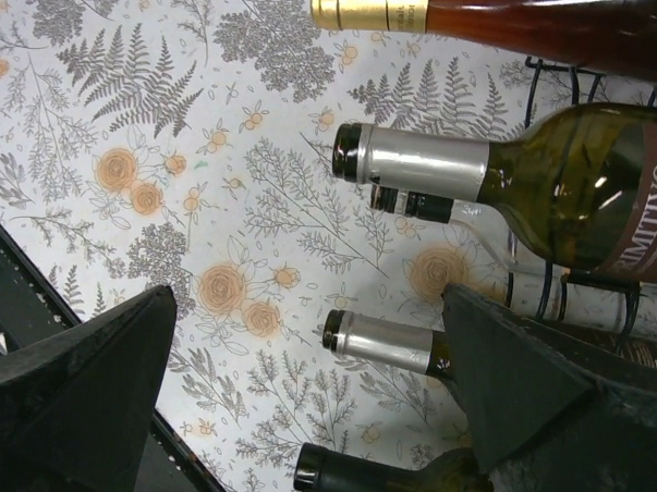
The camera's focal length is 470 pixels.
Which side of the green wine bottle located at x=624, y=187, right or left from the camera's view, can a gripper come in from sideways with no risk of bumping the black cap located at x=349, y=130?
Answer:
right
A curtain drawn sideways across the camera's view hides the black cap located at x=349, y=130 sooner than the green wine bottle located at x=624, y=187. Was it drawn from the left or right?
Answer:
left
